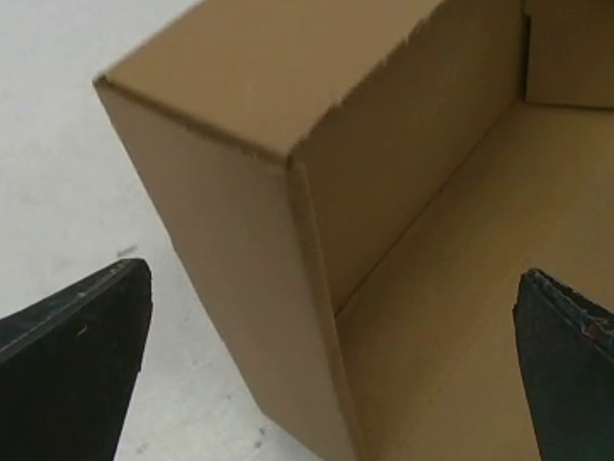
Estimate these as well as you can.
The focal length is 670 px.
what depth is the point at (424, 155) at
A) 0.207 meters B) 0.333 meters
B
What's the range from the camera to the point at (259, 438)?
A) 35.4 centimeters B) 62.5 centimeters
A
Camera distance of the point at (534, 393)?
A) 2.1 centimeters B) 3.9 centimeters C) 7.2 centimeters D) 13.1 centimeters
D
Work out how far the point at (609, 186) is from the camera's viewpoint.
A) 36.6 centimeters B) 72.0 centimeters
A
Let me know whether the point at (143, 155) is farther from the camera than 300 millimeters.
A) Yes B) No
B
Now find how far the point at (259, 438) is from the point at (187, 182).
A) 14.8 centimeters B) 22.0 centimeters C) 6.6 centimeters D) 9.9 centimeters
B
